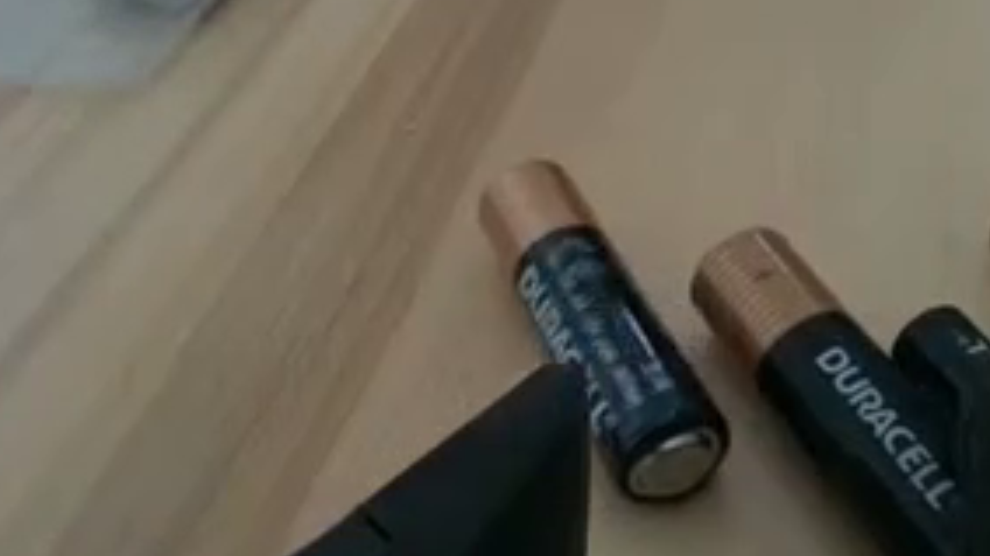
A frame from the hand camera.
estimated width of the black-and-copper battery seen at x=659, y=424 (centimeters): 1.3
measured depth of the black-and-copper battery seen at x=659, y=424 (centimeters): 12.3
